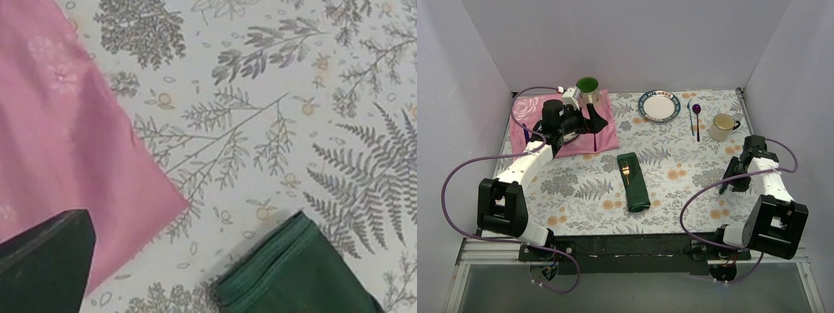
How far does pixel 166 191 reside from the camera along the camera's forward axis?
1.115 feet

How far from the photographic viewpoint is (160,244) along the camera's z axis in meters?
0.347

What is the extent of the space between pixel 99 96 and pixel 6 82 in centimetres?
5.0

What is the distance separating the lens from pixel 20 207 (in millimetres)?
317

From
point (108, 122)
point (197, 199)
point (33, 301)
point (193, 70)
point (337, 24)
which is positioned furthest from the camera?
point (337, 24)

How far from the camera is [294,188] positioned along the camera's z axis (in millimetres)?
393

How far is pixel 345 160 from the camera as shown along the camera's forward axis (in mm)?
416

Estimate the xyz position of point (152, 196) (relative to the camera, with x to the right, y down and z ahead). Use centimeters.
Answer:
(-3.1, 2.3, 33.4)

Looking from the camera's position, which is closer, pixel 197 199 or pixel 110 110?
pixel 110 110

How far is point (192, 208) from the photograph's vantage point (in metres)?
0.360

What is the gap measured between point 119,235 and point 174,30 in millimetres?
145

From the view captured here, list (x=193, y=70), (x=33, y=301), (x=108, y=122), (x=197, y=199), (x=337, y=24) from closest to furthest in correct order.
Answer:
(x=33, y=301) → (x=108, y=122) → (x=197, y=199) → (x=193, y=70) → (x=337, y=24)

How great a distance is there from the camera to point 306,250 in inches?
14.14

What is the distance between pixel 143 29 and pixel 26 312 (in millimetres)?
291

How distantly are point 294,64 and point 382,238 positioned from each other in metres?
0.141

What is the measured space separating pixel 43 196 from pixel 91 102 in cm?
5.9

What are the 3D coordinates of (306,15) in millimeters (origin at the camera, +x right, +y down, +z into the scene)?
(75, -108, 440)

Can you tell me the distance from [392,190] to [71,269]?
33.2 centimetres

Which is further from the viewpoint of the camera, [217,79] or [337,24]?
[337,24]

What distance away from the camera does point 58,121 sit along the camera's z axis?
1.091 ft

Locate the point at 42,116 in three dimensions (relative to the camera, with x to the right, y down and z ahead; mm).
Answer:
(-91, -22, 331)

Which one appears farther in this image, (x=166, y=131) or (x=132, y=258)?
(x=166, y=131)

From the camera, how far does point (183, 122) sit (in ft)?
1.229
